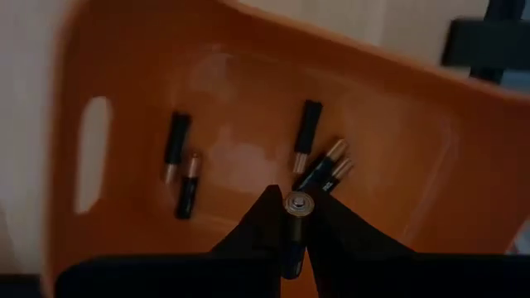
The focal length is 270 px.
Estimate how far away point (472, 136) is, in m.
0.166
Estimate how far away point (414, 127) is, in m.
0.169
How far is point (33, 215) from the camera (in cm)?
17.4
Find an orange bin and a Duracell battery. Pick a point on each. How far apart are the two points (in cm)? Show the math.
Orange bin: at (212, 59), depth ≈ 15.1 cm
Duracell battery: at (190, 177), depth ≈ 16.8 cm
Difference across the image ≈ 7.1 cm
Depth difference = 16.8 - 15.1 = 1.7 cm
Total distance = √(difference across the image² + depth difference²) = √(7.1² + 1.7²) = 7.3 cm
